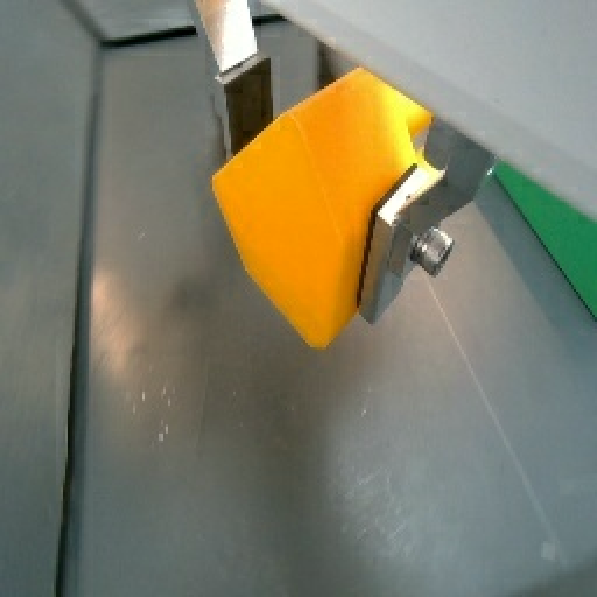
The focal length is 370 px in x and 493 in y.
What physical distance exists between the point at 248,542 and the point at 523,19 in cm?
19.7

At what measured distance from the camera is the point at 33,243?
24.9 centimetres

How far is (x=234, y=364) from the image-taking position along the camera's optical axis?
24.0 cm

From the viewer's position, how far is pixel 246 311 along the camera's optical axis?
0.852 ft

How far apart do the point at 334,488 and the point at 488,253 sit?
187 millimetres

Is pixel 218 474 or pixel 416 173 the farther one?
pixel 218 474

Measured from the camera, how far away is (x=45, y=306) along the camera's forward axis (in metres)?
0.23

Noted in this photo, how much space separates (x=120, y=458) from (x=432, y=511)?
7.04 inches

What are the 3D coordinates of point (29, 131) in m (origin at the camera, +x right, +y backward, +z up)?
(-0.214, -0.294, 0.102)

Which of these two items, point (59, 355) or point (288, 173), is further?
point (59, 355)

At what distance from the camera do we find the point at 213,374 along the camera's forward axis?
0.24 metres

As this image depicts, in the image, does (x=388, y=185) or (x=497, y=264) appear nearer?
(x=388, y=185)

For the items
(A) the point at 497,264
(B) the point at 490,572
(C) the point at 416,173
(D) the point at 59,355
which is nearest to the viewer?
(C) the point at 416,173

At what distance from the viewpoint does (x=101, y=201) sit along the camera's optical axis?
313mm

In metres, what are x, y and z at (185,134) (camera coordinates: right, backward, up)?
(-0.105, -0.358, 0.122)

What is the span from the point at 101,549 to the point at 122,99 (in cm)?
33.6

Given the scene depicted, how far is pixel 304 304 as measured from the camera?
0.14 meters

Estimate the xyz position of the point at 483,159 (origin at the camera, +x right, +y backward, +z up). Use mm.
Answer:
(51, -95, 28)

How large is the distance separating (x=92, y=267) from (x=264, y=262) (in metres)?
0.19

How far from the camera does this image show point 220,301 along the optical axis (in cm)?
26.3

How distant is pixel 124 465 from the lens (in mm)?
210

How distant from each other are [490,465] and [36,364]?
0.886 feet

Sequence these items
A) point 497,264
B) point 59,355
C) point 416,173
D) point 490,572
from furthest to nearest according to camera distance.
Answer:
point 497,264
point 59,355
point 490,572
point 416,173
